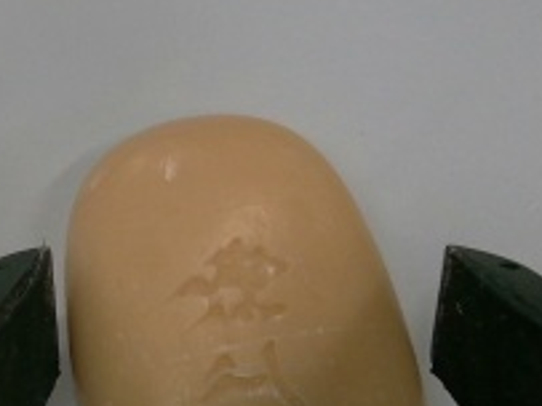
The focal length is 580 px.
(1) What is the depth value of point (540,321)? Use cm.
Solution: approx. 7.6 centimeters
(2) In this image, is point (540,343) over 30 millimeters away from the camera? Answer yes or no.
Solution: yes
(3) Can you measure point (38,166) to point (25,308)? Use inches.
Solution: approx. 2.1 inches
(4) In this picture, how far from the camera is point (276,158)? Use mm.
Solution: approx. 91 millimeters
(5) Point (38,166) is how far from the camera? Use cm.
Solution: approx. 12.3 centimeters
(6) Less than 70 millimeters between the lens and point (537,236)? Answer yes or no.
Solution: no
